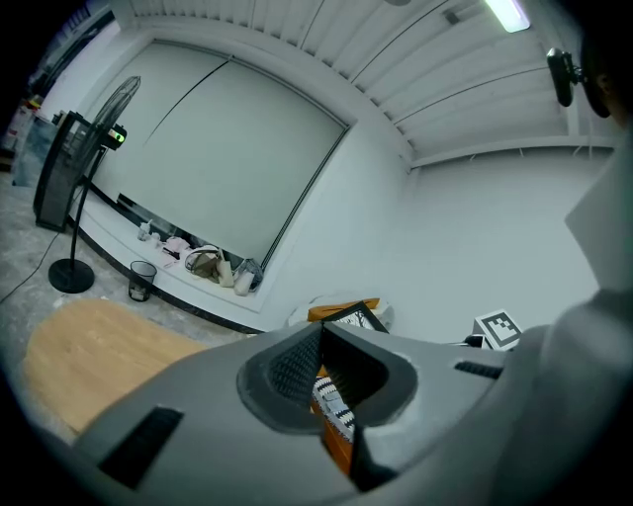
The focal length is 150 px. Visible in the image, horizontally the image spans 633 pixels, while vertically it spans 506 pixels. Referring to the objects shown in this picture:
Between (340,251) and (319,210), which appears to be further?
(340,251)

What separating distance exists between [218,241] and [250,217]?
0.392 metres

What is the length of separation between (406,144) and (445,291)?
181.4 cm

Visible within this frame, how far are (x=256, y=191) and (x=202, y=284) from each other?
0.975 m

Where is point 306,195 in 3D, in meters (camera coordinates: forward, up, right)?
(1.417, 0.554, -0.120)

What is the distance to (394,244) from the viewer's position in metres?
1.571

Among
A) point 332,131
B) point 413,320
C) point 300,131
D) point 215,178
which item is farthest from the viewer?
point 332,131

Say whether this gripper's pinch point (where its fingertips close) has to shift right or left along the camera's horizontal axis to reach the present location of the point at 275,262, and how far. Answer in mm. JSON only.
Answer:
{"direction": "left", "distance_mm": 384}

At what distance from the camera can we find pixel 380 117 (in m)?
1.346

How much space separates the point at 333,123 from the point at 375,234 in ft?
4.685

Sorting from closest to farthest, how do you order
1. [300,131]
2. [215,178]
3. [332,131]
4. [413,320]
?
[413,320] < [215,178] < [300,131] < [332,131]

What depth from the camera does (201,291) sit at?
106.6cm

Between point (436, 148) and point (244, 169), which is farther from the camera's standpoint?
point (436, 148)

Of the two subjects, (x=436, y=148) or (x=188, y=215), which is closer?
(x=188, y=215)

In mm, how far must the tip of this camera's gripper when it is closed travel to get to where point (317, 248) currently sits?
1303

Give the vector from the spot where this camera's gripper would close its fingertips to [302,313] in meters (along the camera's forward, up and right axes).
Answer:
(1.146, -0.499, -0.150)

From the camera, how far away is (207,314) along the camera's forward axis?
110.6 cm

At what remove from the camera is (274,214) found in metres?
1.439

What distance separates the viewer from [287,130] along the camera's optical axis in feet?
4.248

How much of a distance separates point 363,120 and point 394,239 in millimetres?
1437

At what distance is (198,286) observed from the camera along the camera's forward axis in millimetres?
1050

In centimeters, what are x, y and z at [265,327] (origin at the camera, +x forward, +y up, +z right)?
(133.5, -75.3, -51.9)

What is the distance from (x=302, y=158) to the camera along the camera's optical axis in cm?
141.8

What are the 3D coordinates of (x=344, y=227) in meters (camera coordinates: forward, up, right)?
(1.484, 0.238, 0.266)

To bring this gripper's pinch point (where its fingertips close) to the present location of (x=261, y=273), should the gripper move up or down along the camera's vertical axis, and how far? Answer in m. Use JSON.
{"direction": "down", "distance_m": 0.152}

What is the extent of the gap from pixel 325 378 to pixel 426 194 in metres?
2.018

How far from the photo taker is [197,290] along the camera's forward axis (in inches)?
41.39
